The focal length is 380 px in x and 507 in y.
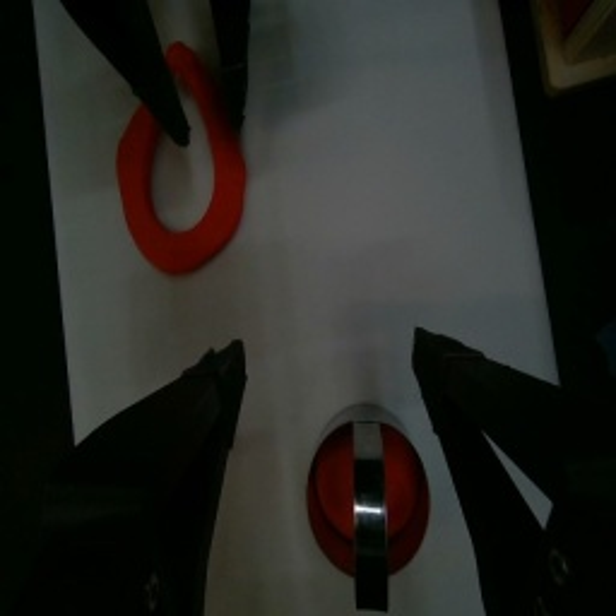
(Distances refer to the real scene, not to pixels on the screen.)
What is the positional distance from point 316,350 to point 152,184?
0.121 meters

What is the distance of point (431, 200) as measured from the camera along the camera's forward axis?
201 mm

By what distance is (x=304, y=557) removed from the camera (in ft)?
0.652

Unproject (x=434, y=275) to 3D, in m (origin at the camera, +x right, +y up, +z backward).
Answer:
(0.068, 0.013, -0.199)

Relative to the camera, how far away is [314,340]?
20.4 cm

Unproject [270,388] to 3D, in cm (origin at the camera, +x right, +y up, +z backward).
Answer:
(-1.9, -3.3, -20.6)

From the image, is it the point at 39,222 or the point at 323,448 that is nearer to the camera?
the point at 323,448

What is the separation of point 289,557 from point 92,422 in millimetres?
126

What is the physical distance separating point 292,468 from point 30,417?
6.23 inches

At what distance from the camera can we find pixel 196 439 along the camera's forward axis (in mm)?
97

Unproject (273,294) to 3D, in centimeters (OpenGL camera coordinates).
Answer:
(-1.8, 0.6, -20.8)

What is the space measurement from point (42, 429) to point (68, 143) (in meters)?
0.130

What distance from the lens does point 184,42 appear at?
0.733 ft

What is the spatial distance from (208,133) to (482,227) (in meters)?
0.156

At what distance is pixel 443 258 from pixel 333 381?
0.076 m

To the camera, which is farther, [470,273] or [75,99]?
[75,99]

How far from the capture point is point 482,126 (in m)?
0.200

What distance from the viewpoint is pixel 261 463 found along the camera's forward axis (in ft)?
0.669

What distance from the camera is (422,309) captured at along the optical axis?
7.83 inches

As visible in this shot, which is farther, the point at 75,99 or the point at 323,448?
the point at 75,99

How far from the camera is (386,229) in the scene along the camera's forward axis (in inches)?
8.00
